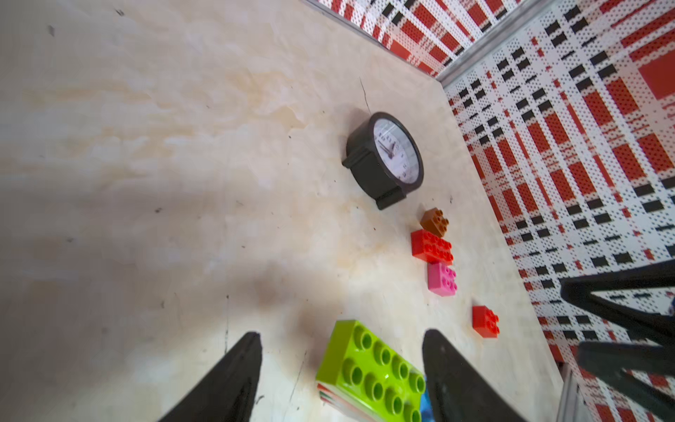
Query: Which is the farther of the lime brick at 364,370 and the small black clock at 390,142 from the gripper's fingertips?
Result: the small black clock
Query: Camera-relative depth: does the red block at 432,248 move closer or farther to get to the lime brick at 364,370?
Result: closer
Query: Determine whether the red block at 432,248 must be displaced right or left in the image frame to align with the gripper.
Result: left
